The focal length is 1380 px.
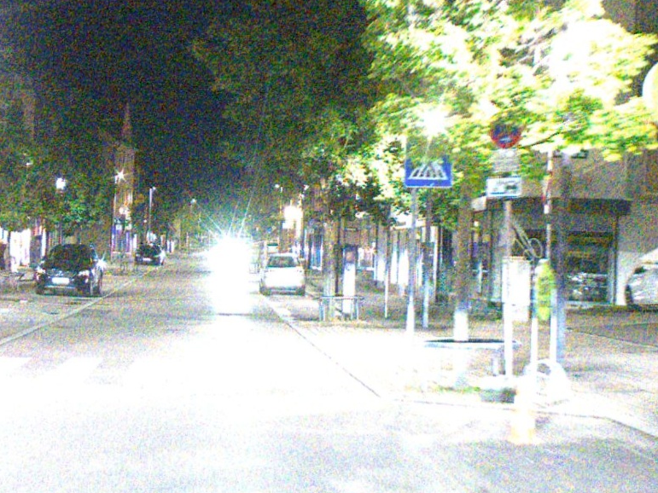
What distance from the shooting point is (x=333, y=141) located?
102 feet

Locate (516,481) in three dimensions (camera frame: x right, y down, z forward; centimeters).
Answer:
(132, 159, 985)

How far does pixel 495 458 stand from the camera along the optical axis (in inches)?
434

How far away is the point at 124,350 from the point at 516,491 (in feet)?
48.0

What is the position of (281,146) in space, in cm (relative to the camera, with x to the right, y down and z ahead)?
(-111, -221, 3176)

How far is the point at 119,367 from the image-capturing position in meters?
19.5

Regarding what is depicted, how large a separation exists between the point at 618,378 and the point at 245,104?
17.9 meters

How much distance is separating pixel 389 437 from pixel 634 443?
207 centimetres

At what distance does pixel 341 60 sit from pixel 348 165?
480 centimetres

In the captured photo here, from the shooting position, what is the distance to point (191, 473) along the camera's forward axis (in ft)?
32.6

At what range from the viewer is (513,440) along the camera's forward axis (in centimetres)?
1205

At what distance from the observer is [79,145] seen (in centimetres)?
6819

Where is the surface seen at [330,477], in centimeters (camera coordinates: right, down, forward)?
(1, 156, 979)

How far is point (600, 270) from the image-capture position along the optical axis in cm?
4295

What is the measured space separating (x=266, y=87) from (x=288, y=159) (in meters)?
1.80

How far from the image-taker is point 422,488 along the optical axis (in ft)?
31.3

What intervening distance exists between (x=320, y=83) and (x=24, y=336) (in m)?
11.0

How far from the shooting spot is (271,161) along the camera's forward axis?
37.0m
